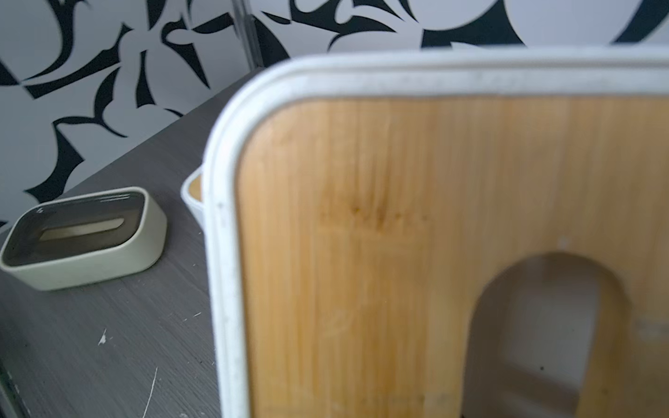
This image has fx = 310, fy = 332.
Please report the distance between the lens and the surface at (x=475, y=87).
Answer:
The camera is 4.7 cm from the surface at (x=475, y=87).
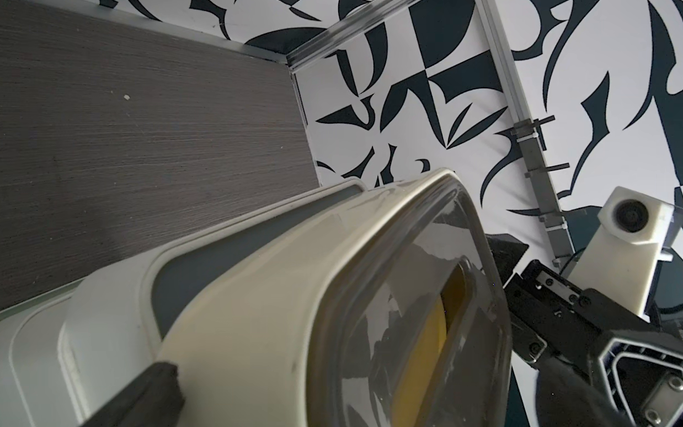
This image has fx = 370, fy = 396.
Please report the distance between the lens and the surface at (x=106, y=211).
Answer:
The camera is 47.8 cm from the surface at (x=106, y=211).
